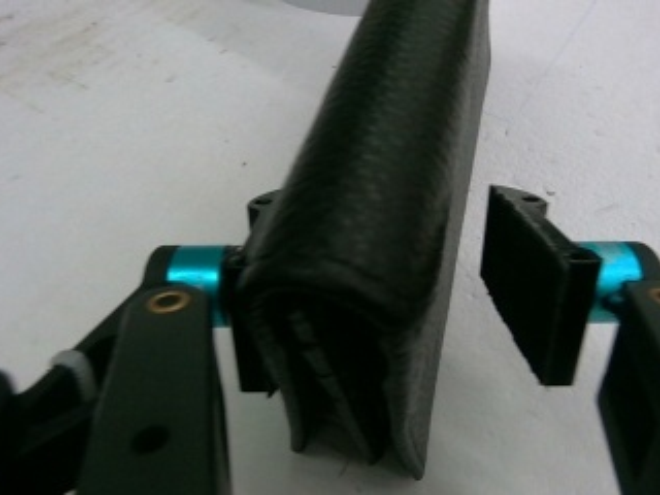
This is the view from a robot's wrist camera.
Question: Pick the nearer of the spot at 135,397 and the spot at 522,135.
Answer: the spot at 135,397

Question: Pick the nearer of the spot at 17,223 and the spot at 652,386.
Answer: the spot at 652,386

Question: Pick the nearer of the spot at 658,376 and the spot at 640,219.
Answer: the spot at 658,376

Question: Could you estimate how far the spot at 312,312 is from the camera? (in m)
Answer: ~0.071 metres

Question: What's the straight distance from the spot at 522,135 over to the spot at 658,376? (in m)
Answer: ~0.145 metres

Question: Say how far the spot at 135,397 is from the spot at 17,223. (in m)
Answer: ~0.153 metres

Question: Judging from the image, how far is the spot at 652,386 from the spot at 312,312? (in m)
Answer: ~0.050 metres

